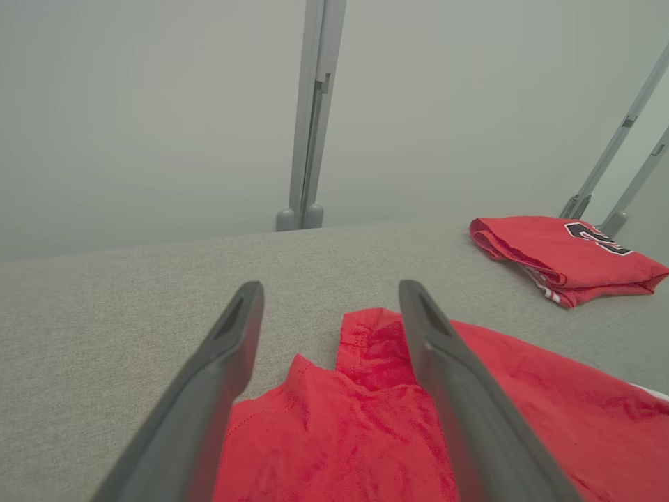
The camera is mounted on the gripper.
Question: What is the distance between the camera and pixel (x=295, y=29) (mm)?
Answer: approximately 542 mm

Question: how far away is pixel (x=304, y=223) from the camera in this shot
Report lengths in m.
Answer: approximately 0.794 m

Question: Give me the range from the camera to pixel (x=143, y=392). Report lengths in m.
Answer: approximately 0.233 m

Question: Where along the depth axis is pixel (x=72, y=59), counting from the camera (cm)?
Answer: approximately 45.0 cm

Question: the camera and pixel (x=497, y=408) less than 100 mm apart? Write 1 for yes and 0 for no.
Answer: 1

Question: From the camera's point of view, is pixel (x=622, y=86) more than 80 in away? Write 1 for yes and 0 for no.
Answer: 0

